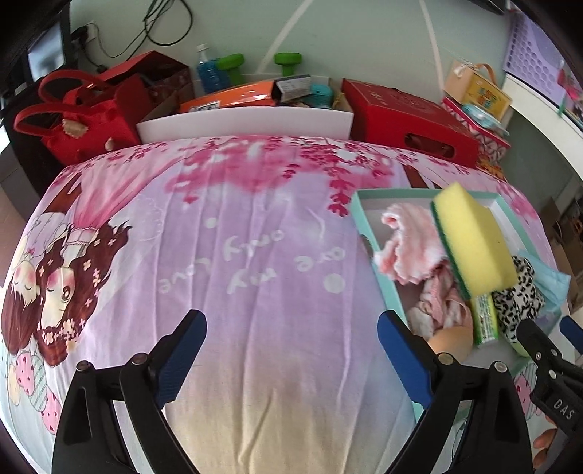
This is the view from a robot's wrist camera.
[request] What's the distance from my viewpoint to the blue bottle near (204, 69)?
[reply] 0.413 meters
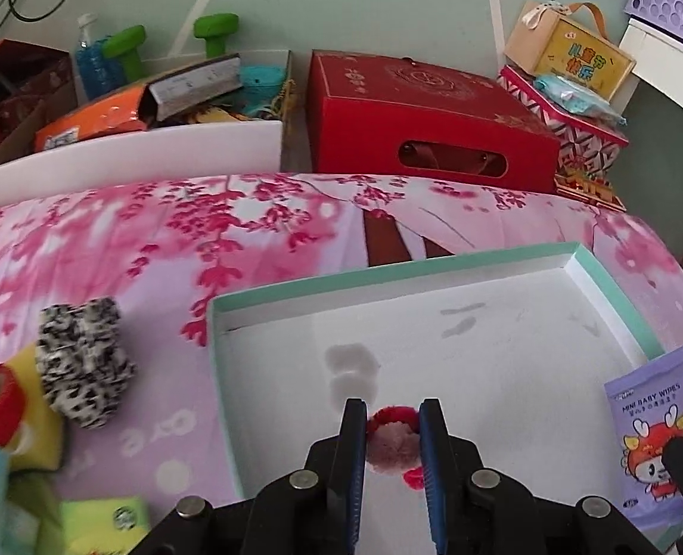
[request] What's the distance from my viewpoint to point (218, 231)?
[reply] 0.265 meters
